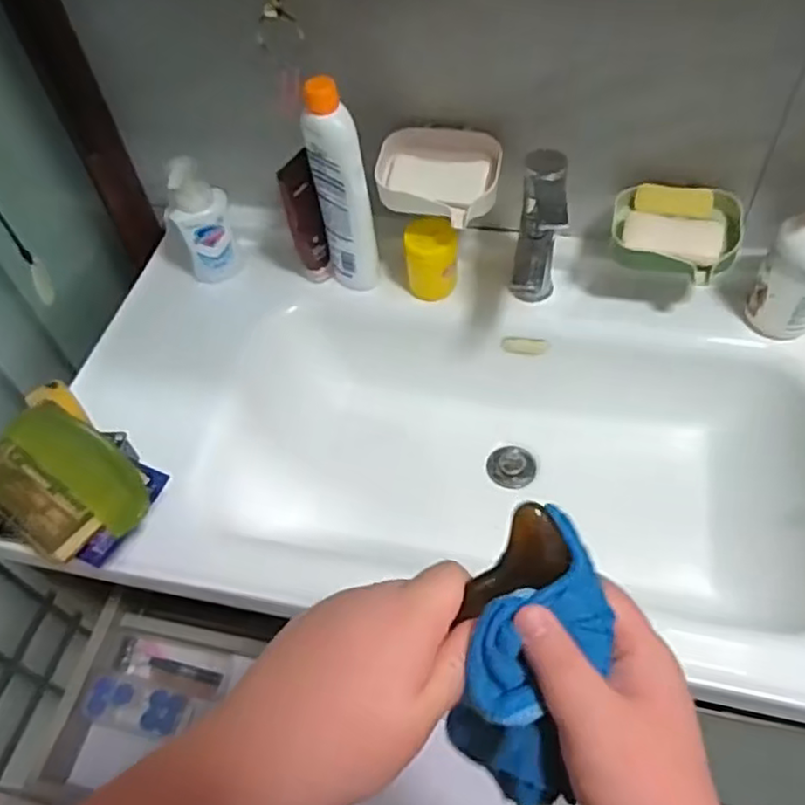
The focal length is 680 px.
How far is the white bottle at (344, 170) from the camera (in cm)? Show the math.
Opposite edges: (317, 74), (365, 291)
Real size ≈ 24.4 cm
Apparent size = √((365 - 317)² + (291 - 74)²) = 222 px
Depth = focal length · real size / apparent size = 680 · 24.4 / 222 = 74.7 cm
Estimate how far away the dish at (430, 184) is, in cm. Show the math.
Opposite edges: (374, 176), (499, 176)
Real size ≈ 13.5 cm
Apparent size = 499 - 374 = 125 px
Depth = focal length · real size / apparent size = 680 · 13.5 / 125 = 73.4 cm
